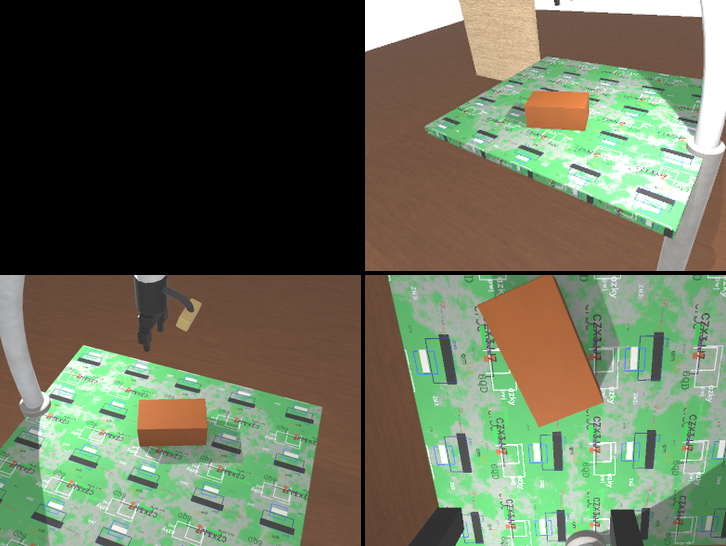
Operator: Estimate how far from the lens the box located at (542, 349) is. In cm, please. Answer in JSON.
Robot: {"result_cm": 36.1}
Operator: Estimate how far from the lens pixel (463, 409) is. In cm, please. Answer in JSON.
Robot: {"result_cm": 49.8}
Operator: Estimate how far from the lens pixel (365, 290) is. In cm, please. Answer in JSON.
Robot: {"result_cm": 113.9}
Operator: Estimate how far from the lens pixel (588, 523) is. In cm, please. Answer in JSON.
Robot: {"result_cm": 55.6}
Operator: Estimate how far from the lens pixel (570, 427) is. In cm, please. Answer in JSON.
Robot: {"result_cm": 48.5}
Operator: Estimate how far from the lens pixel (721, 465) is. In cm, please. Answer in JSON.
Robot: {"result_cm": 47.2}
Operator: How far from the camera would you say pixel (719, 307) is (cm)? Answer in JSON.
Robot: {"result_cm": 37.9}
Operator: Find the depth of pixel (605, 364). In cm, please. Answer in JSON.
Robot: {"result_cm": 43.6}
